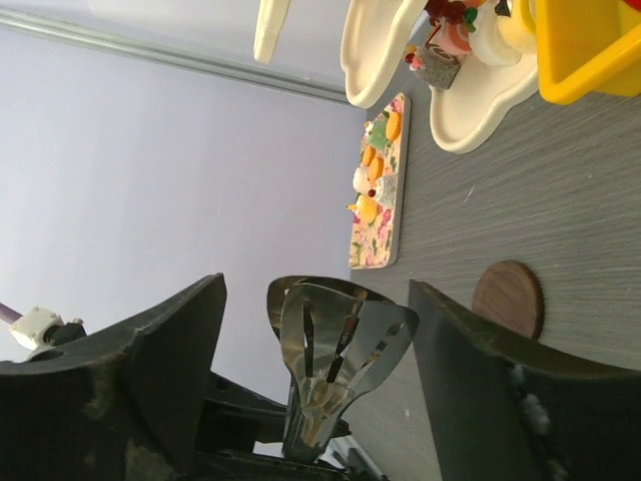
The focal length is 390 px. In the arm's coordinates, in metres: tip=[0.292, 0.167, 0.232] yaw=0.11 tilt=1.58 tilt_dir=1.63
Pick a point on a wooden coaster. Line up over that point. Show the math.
Wooden coaster: at (508, 295)
Where the gripper would land: right of the image
Gap right in the image ≈ -0.121 m
Gap up in the image ≈ 0.114 m
Image right, in the arm's axes = (cos(yaw), sin(yaw)) = (cos(0.11), sin(0.11)) = (0.994, 0.110)
Image up, in the arm's axes = (-sin(yaw), cos(yaw)) = (-0.110, 0.994)
Move = gap right × image right + gap up × image up = -0.121 × (0.994, 0.110) + 0.114 × (-0.110, 0.994) = (-0.133, 0.100) m
New position = tip + move = (0.292, 0.167) + (-0.133, 0.100) = (0.159, 0.267) m
Length of the move = √((-0.133)² + 0.100²) = 0.166 m
Lined up to begin with (within 0.02 m)? 0.166 ≥ 0.02, so no
